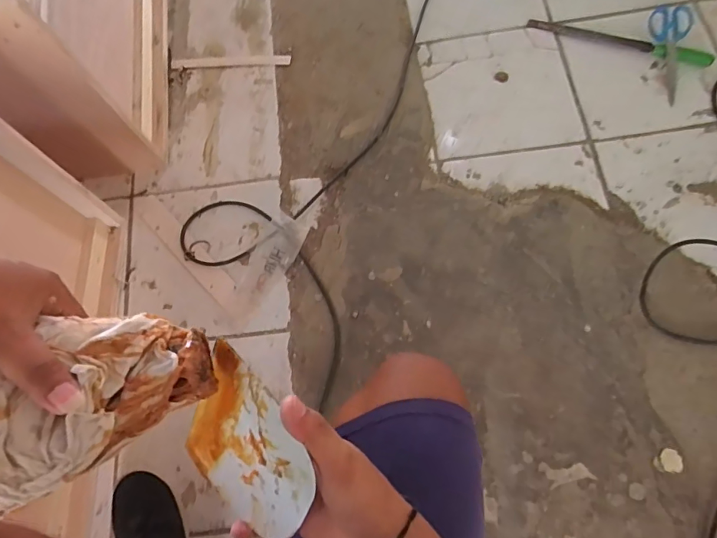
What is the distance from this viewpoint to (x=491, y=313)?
31.42 inches

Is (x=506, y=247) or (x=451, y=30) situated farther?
(x=451, y=30)

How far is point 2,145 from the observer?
60.2 centimetres

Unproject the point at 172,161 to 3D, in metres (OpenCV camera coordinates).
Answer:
(-0.379, -0.218, 0.923)

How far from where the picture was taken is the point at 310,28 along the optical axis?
102.9 cm

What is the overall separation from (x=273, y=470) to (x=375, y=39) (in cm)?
95.7

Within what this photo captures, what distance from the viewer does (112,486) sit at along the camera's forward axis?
2.386 feet

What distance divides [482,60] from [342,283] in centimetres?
58.8

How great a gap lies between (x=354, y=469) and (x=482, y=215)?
65.7cm

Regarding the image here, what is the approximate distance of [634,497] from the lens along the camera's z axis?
0.70m

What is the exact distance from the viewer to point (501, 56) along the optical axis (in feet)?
3.26

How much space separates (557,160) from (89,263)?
2.915 feet

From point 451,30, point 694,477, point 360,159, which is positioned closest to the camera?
point 694,477

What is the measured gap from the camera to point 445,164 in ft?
3.00

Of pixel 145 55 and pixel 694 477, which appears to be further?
pixel 145 55

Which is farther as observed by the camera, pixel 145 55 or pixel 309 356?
pixel 145 55

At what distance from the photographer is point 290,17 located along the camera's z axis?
1.04m

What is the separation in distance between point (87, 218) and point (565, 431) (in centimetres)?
87.4

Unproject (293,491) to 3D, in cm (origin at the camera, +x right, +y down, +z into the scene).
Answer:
(-4.5, 15.2, 31.3)

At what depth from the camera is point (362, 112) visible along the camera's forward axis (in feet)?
3.10

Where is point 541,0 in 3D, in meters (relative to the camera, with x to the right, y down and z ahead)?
(0.411, -0.601, 1.028)

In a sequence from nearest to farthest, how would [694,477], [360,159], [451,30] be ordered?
[694,477]
[360,159]
[451,30]

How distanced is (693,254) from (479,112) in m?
0.48
